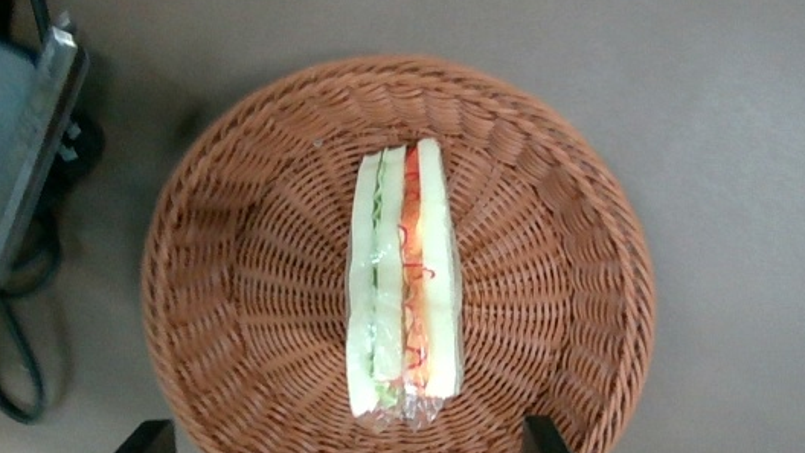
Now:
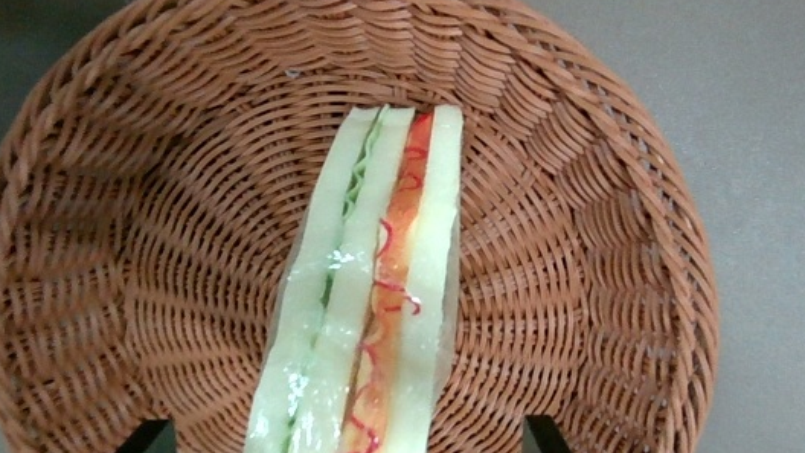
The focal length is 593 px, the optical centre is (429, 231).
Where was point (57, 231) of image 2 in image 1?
[190, 288]
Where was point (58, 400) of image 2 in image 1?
[216, 403]
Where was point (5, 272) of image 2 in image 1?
[167, 322]
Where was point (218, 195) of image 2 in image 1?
[288, 238]
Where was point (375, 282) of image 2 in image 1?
[404, 265]
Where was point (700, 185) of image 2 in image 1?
[622, 146]
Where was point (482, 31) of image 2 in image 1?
[433, 88]
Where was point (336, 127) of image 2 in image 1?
[356, 172]
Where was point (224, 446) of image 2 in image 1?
[333, 415]
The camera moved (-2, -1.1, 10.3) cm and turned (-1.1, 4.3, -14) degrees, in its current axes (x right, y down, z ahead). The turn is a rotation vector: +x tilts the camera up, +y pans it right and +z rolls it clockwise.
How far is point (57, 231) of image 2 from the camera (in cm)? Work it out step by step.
Same point in image 1: (190, 288)
Lens distortion: small
With the camera's turn undone = (190, 288) rotated by (1.1, -4.3, 14) degrees = (132, 211)
Parallax in x = 132 − 57 = 75 px
Pixels from centre = 132 − 429 = -297 px
Depth = (focal length × move right − pixels from centre × move ahead) ÷ parallax = (593 × (-2) − (-297) × 10.3) ÷ 75 = (-1186 − (-3059.1)) ÷ 75 = 1873.1 ÷ 75 = 25.0 cm
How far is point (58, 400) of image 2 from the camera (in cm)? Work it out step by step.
Same point in image 1: (216, 403)
Lens distortion: small
With the camera's turn undone = (216, 403) rotated by (1.1, -4.3, 14) degrees = (130, 333)
Parallax in x = 130 − 58 = 72 px
Pixels from centre = 130 − 429 = -299 px
Depth = (focal length × move right − pixels from centre × move ahead) ÷ parallax = (593 × (-2) − (-299) × 10.3) ÷ 72 = (-1186 − (-3079.7)) ÷ 72 = 1893.7 ÷ 72 = 26.3 cm
